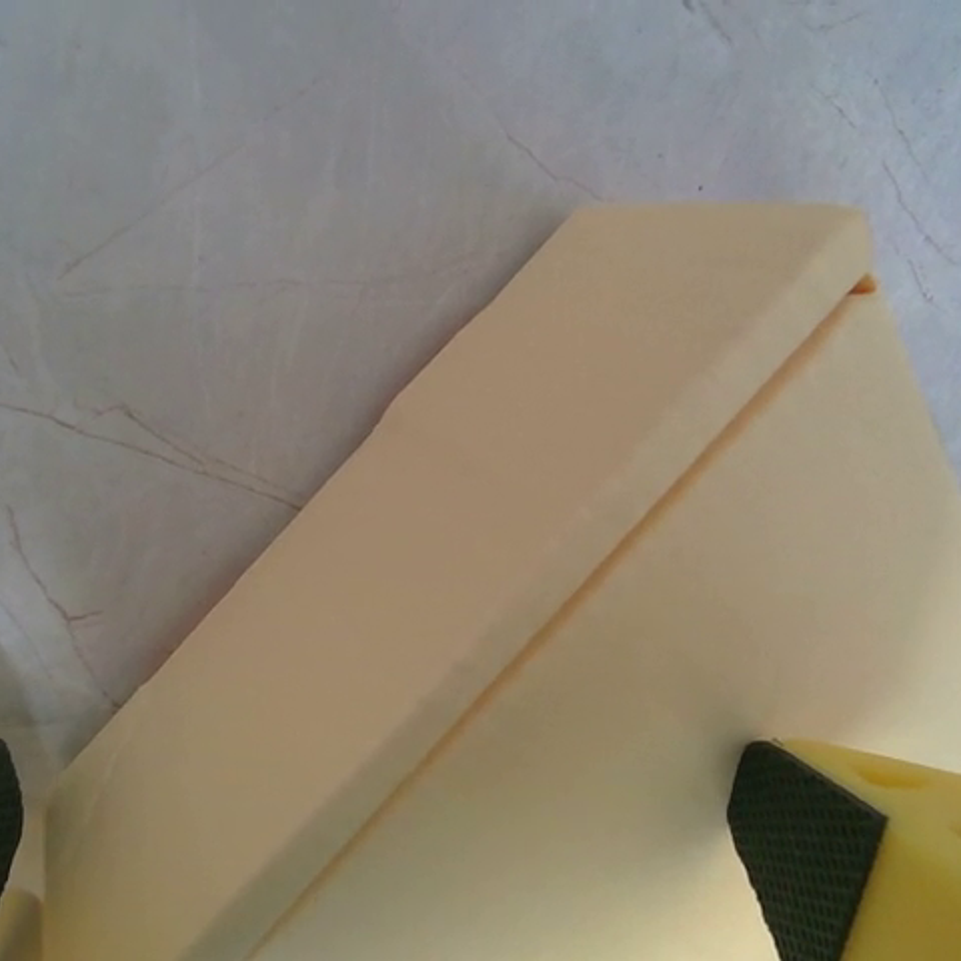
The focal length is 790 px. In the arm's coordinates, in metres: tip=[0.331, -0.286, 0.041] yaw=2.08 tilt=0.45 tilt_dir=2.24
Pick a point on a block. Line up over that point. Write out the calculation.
Block: at (653, 529)
Spot straight below the gripper: (375, 780)
Error right in the image: about 0.020 m
Error up in the image: about 0.037 m
Image right, in the arm's axes = (cos(yaw), sin(yaw)) = (cos(2.08), sin(2.08)) = (-0.487, 0.873)
Image up, in the arm's axes = (-sin(yaw), cos(yaw)) = (-0.873, -0.487)
Move = error right * image right + error up * image up = 0.020 * (-0.487, 0.873) + 0.037 * (-0.873, -0.487) = (-0.042, -0.001) m
Goal = tip + move = (0.331, -0.286) + (-0.042, -0.001) = (0.289, -0.287) m
Distance to move = sqrt((-0.042)^2 + (-0.001)^2) = 0.042 m
Lined up before the move (within 0.02 m)? 0.042 >= 0.02, so no
